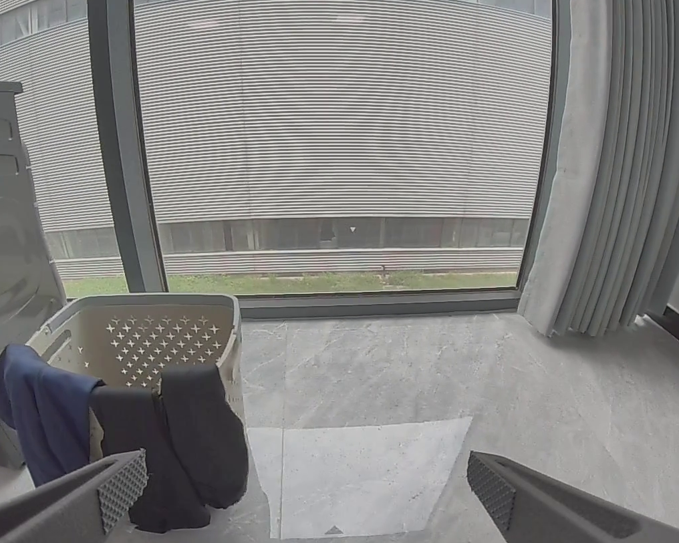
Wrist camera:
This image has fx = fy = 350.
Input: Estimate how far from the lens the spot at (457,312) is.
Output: Looks like 51.5 inches.
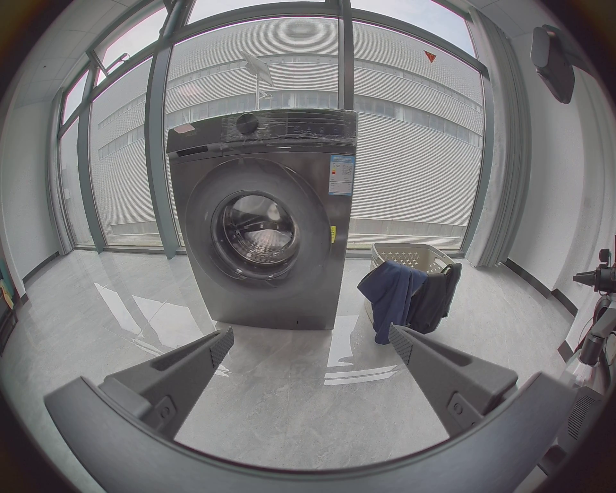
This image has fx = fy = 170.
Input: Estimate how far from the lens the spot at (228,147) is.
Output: Looks like 15.4 inches.
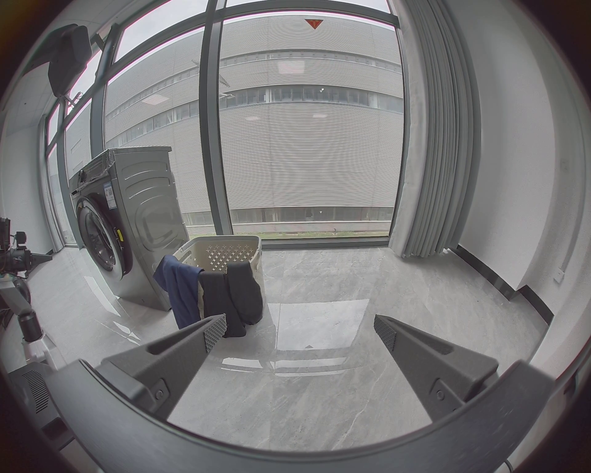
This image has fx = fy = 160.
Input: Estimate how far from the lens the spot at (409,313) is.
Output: Looks like 26.2 inches.
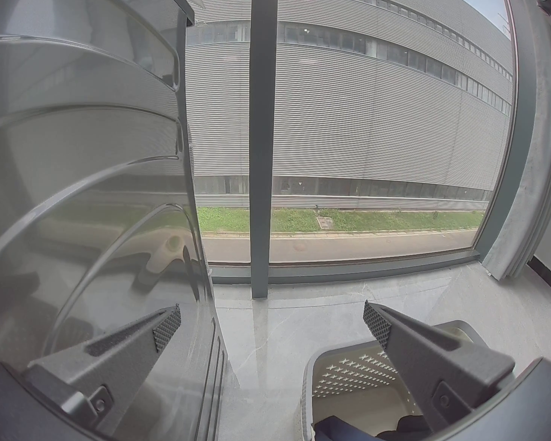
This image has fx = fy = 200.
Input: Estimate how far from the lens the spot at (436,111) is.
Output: Looks like 23.9 inches.
